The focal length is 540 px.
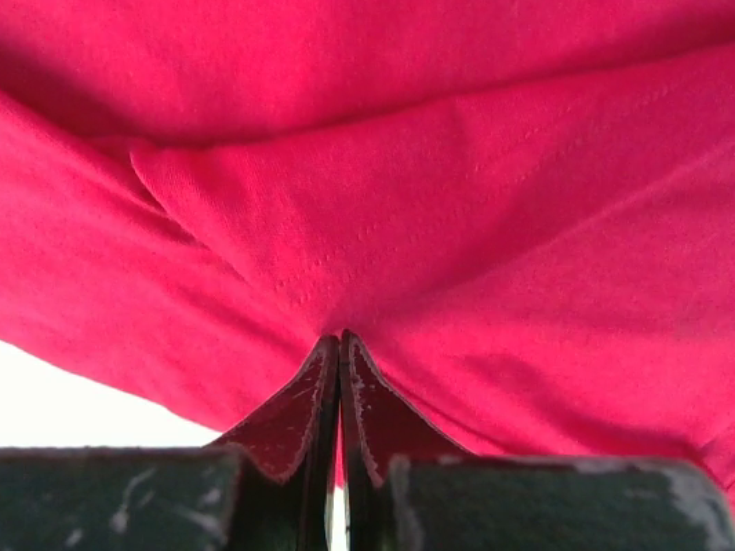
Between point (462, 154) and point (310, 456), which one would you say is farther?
point (462, 154)

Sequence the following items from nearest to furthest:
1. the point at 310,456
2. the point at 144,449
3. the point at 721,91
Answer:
1. the point at 144,449
2. the point at 310,456
3. the point at 721,91

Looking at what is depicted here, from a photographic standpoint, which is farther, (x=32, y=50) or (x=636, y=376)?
(x=636, y=376)

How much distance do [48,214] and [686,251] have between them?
168 millimetres

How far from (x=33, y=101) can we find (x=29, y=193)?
0.085 ft

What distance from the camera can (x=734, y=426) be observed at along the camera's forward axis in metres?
0.168

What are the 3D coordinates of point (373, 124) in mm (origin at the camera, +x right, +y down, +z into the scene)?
(1, -35, 124)

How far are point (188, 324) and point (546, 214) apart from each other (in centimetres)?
11.0

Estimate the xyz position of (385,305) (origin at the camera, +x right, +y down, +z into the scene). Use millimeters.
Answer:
(5, 8, 147)

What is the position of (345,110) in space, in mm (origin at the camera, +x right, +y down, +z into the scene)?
(-5, -38, 126)

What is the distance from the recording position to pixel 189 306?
161 millimetres

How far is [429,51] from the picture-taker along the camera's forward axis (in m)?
0.115

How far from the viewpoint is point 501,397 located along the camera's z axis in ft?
0.538

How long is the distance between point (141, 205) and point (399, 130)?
0.071m

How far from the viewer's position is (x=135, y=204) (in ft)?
0.463

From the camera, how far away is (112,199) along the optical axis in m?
0.140

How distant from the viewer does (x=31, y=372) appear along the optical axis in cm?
20.3

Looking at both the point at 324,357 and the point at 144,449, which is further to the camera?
the point at 324,357

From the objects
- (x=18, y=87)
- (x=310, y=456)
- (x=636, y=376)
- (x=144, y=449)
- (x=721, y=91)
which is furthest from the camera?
(x=636, y=376)

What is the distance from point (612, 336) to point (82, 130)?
15.1cm

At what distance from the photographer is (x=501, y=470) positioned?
1.33 inches

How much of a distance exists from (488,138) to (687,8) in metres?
0.044

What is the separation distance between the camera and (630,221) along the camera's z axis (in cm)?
13.0
